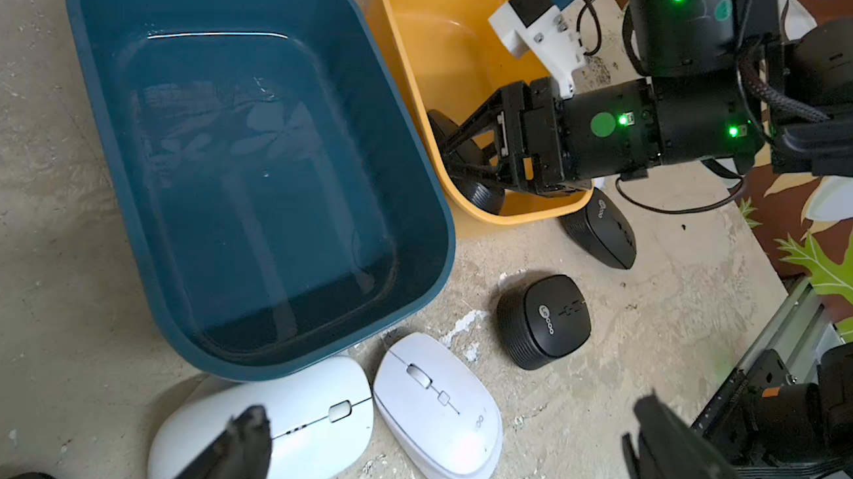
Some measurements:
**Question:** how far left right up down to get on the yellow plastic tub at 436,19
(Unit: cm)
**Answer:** You'd go 2.6 centimetres left and 2.1 centimetres up.

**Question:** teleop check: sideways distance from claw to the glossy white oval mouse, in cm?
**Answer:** From here, 8.0 centimetres left.

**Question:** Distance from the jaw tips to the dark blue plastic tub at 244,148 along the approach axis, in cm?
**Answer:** Looks like 21.3 centimetres.

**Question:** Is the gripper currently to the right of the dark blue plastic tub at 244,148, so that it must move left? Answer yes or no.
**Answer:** yes

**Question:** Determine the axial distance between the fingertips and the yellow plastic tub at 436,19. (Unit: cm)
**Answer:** It's 41.1 centimetres.

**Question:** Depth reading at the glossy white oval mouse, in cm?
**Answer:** The glossy white oval mouse sits about 22.9 centimetres away.

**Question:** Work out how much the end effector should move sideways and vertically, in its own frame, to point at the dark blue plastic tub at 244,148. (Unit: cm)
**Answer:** To center the dark blue plastic tub at 244,148 on the tool axis, the gripper moves 14.7 centimetres left and 2.9 centimetres down.

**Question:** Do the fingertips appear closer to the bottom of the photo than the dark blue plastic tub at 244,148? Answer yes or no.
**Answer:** Yes.

